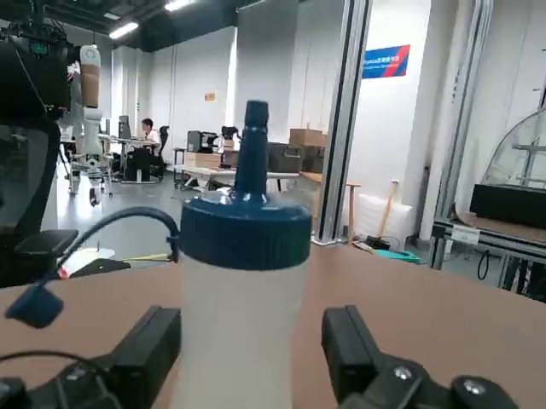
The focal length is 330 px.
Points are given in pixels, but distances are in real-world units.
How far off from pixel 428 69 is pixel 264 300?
12.139 feet

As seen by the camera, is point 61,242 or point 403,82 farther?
point 403,82

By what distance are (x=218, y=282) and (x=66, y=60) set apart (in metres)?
1.92

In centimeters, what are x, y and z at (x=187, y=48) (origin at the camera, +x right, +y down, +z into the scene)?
(-163.2, -294.4, 605.8)

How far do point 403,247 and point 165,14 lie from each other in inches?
219.02

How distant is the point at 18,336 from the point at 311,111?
4676mm

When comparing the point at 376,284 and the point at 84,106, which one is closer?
the point at 376,284

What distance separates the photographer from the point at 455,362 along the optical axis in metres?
0.31

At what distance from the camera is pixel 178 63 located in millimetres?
6204

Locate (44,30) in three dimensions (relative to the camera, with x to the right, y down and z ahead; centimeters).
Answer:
(-107.9, -83.3, 153.0)

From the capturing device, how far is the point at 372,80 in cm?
350.6

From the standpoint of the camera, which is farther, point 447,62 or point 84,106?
point 447,62

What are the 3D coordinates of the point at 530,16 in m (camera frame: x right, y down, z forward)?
(2.232, -1.682, 2.884)

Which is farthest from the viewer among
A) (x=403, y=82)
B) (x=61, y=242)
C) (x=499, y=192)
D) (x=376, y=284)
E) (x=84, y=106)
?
(x=403, y=82)

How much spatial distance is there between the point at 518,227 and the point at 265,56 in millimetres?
4908

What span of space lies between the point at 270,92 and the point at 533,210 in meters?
4.56

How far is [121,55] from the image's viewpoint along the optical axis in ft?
18.21

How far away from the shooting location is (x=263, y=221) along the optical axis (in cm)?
11.0

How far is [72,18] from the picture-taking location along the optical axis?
544.4 centimetres

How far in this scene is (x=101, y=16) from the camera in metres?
5.50

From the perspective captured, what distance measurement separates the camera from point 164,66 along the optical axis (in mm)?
5957

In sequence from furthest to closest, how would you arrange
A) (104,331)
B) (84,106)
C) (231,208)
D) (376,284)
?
1. (84,106)
2. (376,284)
3. (104,331)
4. (231,208)

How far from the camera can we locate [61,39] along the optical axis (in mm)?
1559
